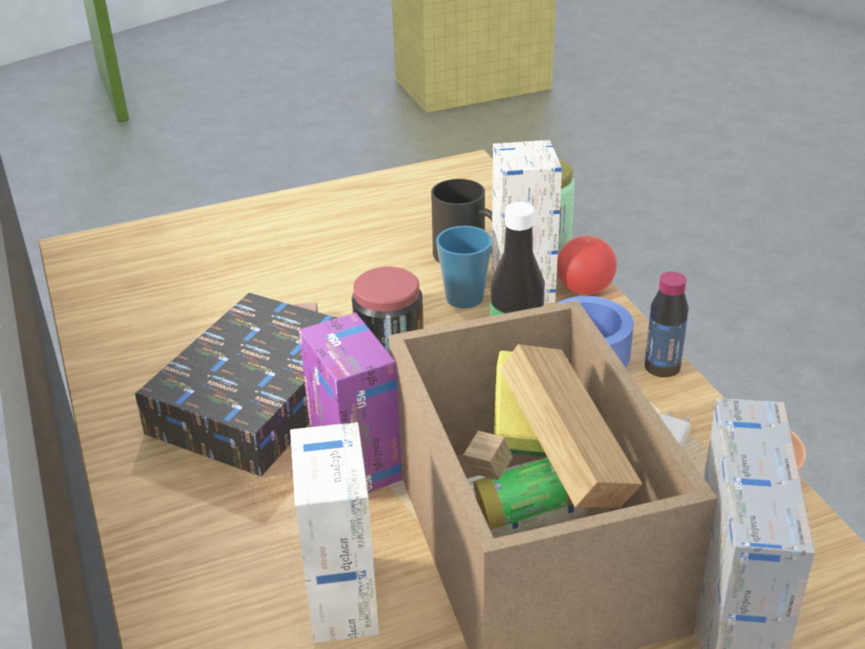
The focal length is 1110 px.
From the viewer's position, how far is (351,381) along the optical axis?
1.067 meters

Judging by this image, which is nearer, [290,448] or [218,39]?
[290,448]

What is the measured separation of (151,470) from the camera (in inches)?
47.08

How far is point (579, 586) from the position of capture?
0.919m

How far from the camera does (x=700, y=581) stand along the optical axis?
96.2 cm

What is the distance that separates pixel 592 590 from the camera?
0.927 meters

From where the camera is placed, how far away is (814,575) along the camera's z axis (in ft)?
3.464

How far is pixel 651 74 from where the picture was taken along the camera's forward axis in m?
3.709

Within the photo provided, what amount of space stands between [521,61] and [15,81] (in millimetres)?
1725

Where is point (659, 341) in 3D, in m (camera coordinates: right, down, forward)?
(0.261, 0.020, 1.279)

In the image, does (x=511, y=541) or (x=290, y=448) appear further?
(x=290, y=448)

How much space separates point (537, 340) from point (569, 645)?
31.6 cm

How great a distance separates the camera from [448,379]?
113.6 cm

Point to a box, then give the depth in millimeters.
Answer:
(334, 531), 927 millimeters

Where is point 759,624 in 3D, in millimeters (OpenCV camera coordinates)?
(255, 234, 867)

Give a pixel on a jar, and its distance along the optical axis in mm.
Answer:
(388,302), 1280 mm

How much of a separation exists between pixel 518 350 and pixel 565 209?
0.478 metres

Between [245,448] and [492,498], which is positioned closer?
[492,498]

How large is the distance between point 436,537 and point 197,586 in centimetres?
23.5
